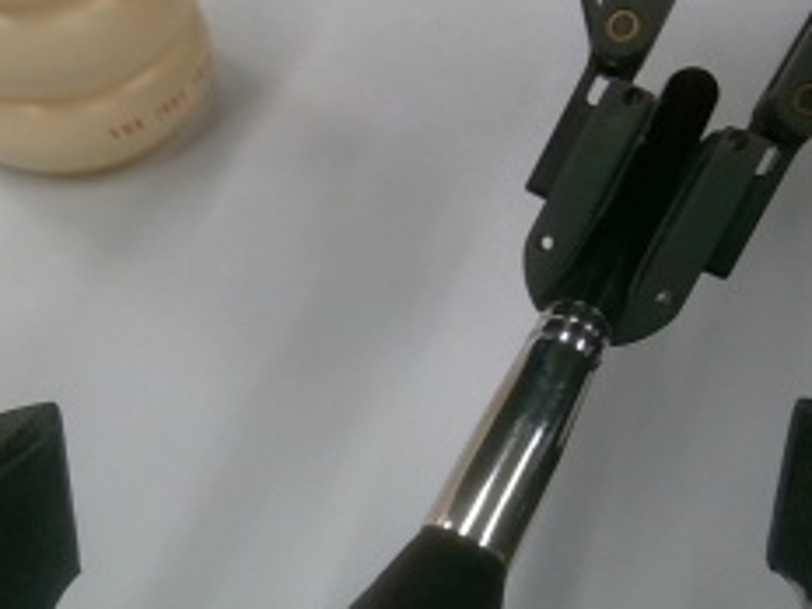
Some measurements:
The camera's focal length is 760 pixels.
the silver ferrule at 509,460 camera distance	4 inches
